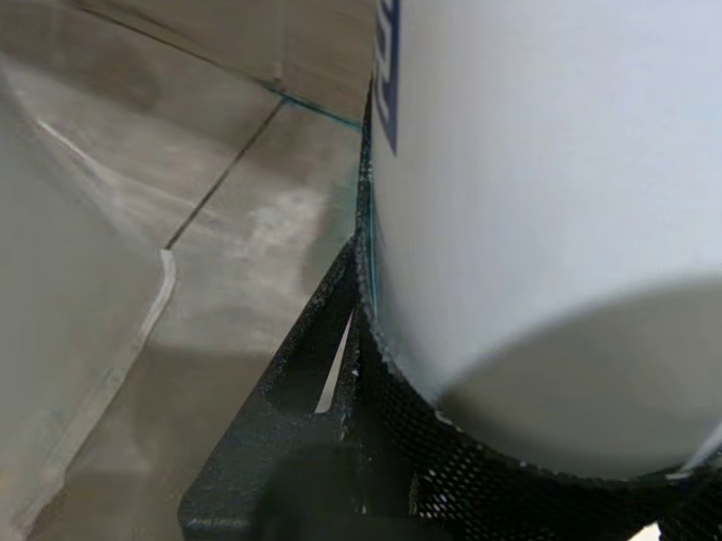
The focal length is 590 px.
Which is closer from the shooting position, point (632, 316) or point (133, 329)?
point (632, 316)

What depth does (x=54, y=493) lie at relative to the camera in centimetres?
25.6

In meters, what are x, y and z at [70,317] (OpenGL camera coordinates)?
(-0.109, -0.018, -0.240)

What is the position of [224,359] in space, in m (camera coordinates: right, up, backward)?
(-0.065, -0.044, -0.298)

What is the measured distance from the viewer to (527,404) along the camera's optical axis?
0.199 ft

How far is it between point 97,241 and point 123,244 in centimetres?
2.5

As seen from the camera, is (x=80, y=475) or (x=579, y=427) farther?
(x=80, y=475)

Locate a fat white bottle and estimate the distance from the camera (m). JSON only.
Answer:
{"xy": [639, 173], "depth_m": 0.041}

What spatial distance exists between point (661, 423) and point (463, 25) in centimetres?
4.5

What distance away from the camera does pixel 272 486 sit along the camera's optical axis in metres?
0.073

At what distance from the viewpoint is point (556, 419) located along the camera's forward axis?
0.060 meters

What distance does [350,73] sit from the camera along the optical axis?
0.383 metres

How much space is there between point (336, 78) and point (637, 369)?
1.194 feet

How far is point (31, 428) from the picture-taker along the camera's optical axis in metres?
0.234

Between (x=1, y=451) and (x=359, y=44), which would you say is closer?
(x=1, y=451)

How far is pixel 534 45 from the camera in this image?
0.039m

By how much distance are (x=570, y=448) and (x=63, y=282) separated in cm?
21.4

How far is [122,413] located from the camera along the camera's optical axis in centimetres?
27.8
